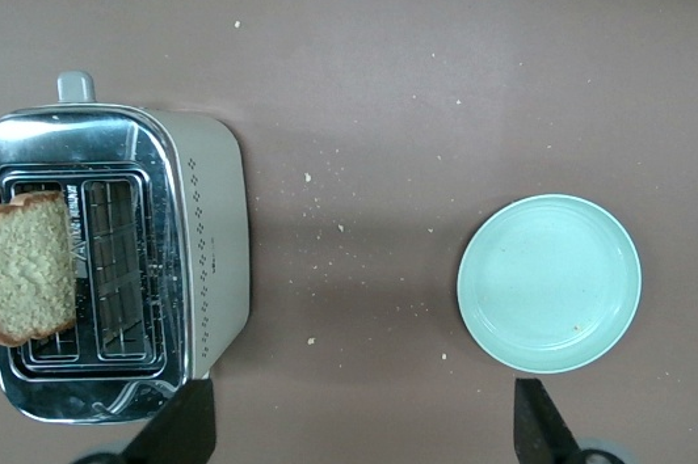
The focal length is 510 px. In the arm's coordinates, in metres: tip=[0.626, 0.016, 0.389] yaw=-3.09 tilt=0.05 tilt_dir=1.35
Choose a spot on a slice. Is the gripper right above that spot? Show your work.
Slice: pixel (24, 277)
Going straight down, the gripper lands at: (393, 203)
Gap right in the picture ≈ -0.258 m
Gap up in the picture ≈ -0.016 m
Picture right, in the arm's axes = (cos(yaw), sin(yaw)) = (cos(-3.09), sin(-3.09)) = (-0.999, -0.052)
Picture up, in the arm's axes = (-sin(yaw), cos(yaw)) = (0.052, -0.999)
Move = gap right * picture right + gap up * picture up = -0.258 * (-0.999, -0.052) + (-0.016) * (0.052, -0.999) = (0.257, 0.029) m
Goal = tip + move = (0.626, 0.016) + (0.257, 0.029) = (0.883, 0.045) m
Length of the move = sqrt(0.257^2 + 0.029^2) = 0.259 m
Lined up (within 0.02 m)? 0.259 >= 0.02, so no
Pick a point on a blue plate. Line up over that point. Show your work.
Blue plate: pixel (549, 275)
Going straight down, the gripper lands at: (393, 203)
Gap right in the picture ≈ 0.170 m
Gap up in the picture ≈ -0.084 m
Picture right, in the arm's axes = (cos(yaw), sin(yaw)) = (cos(-3.09), sin(-3.09)) = (-0.999, -0.052)
Picture up, in the arm's axes = (-sin(yaw), cos(yaw)) = (0.052, -0.999)
Move = gap right * picture right + gap up * picture up = 0.170 * (-0.999, -0.052) + (-0.084) * (0.052, -0.999) = (-0.174, 0.075) m
Goal = tip + move = (0.626, 0.016) + (-0.174, 0.075) = (0.452, 0.091) m
Length of the move = sqrt((-0.174)^2 + 0.075^2) = 0.189 m
Already lined up (within 0.02 m)? 0.189 >= 0.02, so no
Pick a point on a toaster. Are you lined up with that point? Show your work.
Toaster: pixel (150, 181)
Going straight down, the gripper lands at: (393, 203)
Gap right in the picture ≈ -0.173 m
Gap up in the picture ≈ 0.048 m
Picture right, in the arm's axes = (cos(yaw), sin(yaw)) = (cos(-3.09), sin(-3.09)) = (-0.999, -0.052)
Picture up, in the arm's axes = (-sin(yaw), cos(yaw)) = (0.052, -0.999)
Move = gap right * picture right + gap up * picture up = -0.173 * (-0.999, -0.052) + 0.048 * (0.052, -0.999) = (0.175, -0.039) m
Goal = tip + move = (0.626, 0.016) + (0.175, -0.039) = (0.801, -0.023) m
Length of the move = sqrt(0.175^2 + (-0.039)^2) = 0.179 m
Lined up (within 0.02 m)? 0.179 >= 0.02, so no
